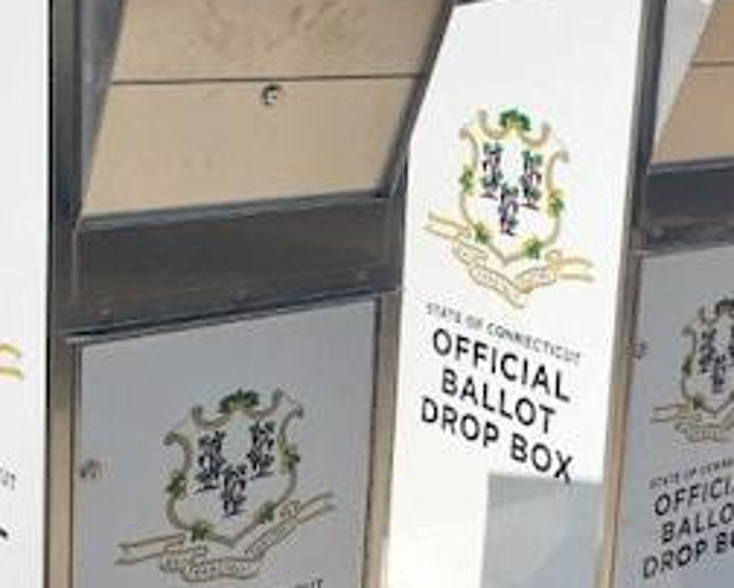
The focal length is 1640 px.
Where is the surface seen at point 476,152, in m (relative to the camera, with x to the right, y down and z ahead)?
(0.23, -0.30, 3.43)

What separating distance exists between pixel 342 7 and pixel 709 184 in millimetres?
1137

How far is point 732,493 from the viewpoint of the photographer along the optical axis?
11.5ft

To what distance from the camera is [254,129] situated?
239cm

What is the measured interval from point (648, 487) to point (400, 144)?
110cm

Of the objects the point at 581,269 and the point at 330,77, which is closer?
the point at 330,77

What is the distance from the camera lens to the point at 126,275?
2.38 meters

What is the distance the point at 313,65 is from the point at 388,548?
5.73ft

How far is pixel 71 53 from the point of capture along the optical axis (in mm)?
2224

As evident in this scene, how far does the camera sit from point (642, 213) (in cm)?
311

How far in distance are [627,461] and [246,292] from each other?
42.6 inches

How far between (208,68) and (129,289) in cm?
35

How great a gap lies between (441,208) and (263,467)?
107cm

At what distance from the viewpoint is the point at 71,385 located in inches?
93.4

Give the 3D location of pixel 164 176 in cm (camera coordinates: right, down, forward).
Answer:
(-28, -17, 233)

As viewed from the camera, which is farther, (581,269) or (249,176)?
(581,269)

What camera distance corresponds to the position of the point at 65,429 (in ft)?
7.82

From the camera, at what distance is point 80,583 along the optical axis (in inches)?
97.2

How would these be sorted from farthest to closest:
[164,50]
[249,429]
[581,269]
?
1. [581,269]
2. [249,429]
3. [164,50]

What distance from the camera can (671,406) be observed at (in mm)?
3324

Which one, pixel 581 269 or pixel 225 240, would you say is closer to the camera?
pixel 225 240

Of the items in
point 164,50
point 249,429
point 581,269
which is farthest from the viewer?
point 581,269

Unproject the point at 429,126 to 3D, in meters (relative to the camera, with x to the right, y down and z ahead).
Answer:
(0.14, -0.36, 3.52)
